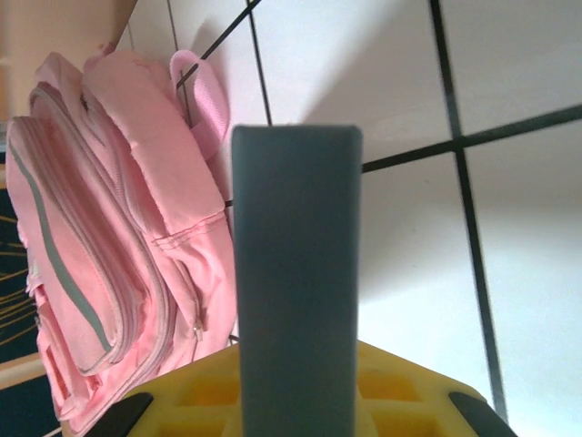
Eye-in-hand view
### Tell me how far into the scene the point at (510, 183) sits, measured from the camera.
108 millimetres

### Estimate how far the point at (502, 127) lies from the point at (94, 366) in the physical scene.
327 millimetres

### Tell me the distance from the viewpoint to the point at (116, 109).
222 millimetres

